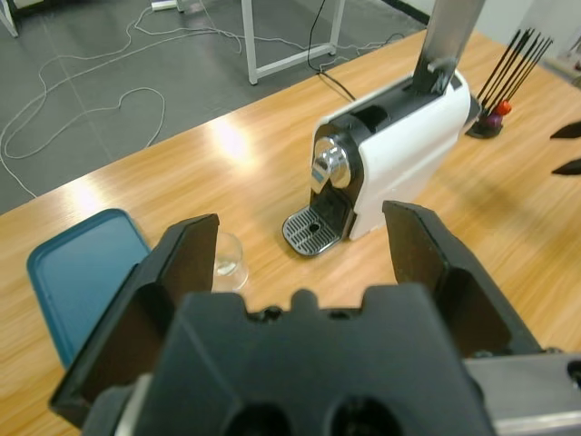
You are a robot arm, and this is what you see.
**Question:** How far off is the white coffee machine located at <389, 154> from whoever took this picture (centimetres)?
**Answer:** That's 30.9 cm.

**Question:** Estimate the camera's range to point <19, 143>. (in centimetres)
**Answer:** The depth is 153.1 cm.

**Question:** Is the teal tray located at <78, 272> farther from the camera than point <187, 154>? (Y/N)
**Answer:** N

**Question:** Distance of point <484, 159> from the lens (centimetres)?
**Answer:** Approximately 57.3 cm.

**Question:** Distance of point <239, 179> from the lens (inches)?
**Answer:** Close to 20.9 in.

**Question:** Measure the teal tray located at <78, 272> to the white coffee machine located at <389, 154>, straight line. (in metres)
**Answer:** Close to 0.496 m.

